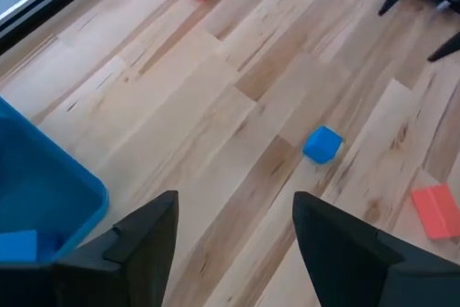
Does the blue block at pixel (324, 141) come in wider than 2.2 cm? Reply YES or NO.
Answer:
YES.
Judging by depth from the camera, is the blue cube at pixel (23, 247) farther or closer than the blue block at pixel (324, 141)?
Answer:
Closer.
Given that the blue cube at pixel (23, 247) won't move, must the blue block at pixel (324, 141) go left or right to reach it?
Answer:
Left.
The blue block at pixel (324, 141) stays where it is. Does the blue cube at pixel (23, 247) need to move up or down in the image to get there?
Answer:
Up.
